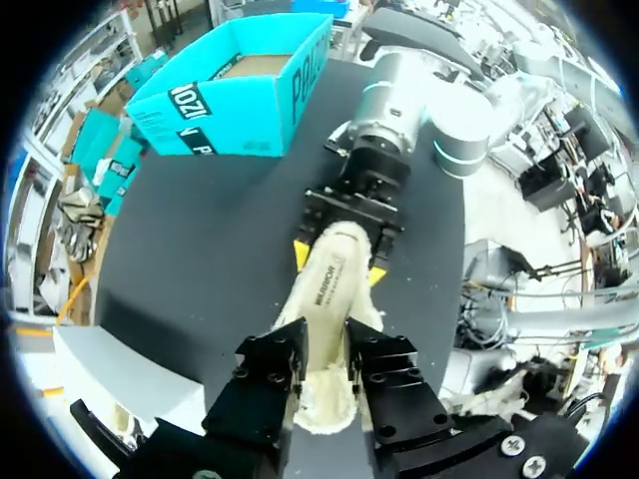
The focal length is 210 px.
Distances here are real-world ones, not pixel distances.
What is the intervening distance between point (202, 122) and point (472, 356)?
119.5 centimetres

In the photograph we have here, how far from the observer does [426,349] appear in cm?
27.2

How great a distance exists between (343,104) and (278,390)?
46.7 centimetres

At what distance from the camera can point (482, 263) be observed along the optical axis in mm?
797

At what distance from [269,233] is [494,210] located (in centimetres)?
172.5

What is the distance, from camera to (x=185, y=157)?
308 mm

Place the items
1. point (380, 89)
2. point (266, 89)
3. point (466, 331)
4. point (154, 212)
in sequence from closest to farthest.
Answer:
1. point (266, 89)
2. point (380, 89)
3. point (154, 212)
4. point (466, 331)

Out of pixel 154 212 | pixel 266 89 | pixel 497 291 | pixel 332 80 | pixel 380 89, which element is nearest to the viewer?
pixel 266 89

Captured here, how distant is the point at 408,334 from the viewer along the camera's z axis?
27.5 centimetres

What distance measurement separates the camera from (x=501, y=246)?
2.620 ft

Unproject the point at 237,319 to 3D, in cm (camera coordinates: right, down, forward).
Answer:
(-12.1, 10.1, 25.9)

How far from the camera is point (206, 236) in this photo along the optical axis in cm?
28.1

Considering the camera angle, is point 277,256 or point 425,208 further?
point 425,208

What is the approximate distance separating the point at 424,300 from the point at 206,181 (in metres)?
0.400

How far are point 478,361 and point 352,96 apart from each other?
1139 millimetres

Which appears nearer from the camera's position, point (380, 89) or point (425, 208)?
point (380, 89)

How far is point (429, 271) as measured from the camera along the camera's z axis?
0.301 m

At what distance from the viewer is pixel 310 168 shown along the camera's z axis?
1.054 feet

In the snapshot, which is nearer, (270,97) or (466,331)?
(270,97)

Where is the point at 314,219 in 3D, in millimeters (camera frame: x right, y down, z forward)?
(-14, -33, 257)

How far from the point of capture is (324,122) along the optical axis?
1.147 ft

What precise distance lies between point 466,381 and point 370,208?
99.0cm

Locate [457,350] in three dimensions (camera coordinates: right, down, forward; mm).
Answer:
(634, 503, 775)
